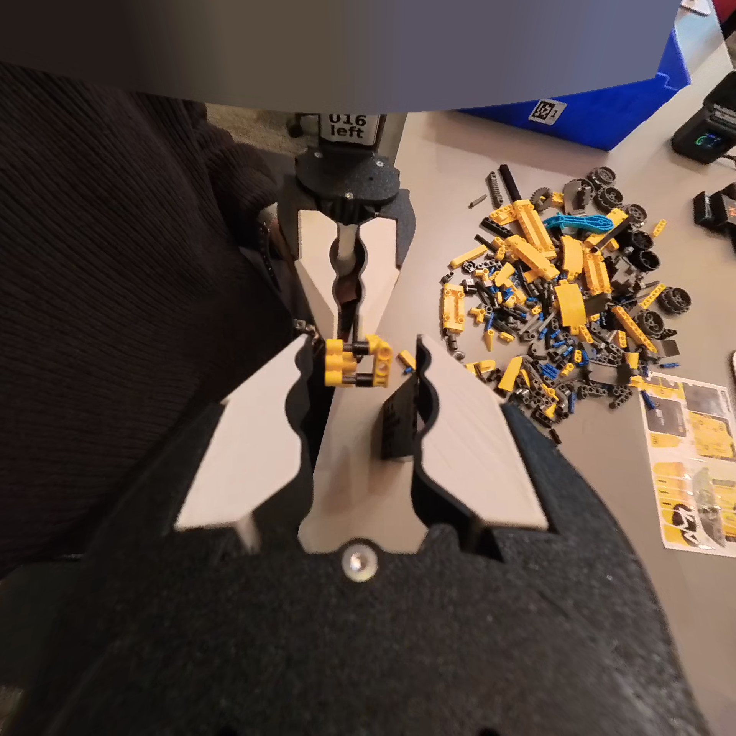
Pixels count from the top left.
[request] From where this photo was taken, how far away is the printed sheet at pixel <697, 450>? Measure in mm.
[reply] 349 mm
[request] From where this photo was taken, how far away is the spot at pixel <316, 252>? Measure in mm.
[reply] 189 mm
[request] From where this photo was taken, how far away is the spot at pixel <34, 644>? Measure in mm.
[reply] 271 mm
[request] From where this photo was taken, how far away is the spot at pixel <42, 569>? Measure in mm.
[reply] 293 mm
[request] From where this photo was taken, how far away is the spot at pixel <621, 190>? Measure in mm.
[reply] 469 mm
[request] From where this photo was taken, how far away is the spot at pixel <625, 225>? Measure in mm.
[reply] 410 mm
